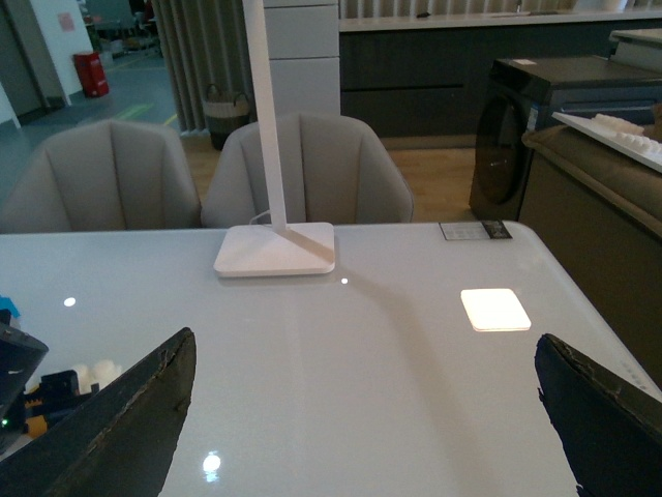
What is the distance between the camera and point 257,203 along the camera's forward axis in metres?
1.02

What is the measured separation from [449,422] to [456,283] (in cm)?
29.7

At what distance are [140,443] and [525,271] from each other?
2.602 ft

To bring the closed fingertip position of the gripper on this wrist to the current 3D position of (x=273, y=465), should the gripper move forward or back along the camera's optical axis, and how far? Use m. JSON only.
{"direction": "forward", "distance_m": 0.356}

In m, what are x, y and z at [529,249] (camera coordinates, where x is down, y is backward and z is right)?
(-0.009, -0.829, 0.400)

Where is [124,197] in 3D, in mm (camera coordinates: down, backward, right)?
(-146, -1061, -535)

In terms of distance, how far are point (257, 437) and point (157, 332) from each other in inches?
10.04

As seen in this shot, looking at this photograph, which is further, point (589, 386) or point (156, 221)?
point (156, 221)

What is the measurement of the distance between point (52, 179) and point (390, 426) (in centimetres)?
100.5

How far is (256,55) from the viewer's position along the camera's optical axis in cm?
65.8

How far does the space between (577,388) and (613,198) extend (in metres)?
1.48

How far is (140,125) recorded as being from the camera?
3.341 feet

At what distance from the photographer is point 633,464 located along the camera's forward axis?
0.07 m

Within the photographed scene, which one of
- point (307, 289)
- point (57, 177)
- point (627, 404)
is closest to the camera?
point (627, 404)

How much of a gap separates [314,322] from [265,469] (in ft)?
0.81

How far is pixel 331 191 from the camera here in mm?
1062

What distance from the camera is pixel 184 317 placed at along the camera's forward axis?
67.1 centimetres

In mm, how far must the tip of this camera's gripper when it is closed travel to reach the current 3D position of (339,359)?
504

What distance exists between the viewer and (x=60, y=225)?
3.410 ft

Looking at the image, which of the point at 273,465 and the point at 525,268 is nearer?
the point at 273,465

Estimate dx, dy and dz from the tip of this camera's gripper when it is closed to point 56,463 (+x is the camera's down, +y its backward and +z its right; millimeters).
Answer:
(8, 40, -48)

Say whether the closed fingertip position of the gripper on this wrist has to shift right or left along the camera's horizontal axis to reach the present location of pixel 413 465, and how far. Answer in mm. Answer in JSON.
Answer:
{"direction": "right", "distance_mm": 83}

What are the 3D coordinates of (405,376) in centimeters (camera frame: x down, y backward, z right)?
(16.7, -55.8, 10.1)

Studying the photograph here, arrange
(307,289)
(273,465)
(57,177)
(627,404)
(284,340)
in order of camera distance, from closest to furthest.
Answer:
(627,404) → (273,465) → (284,340) → (307,289) → (57,177)

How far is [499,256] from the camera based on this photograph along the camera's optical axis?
0.81 meters

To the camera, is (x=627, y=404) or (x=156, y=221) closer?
(x=627, y=404)

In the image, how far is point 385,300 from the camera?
698mm
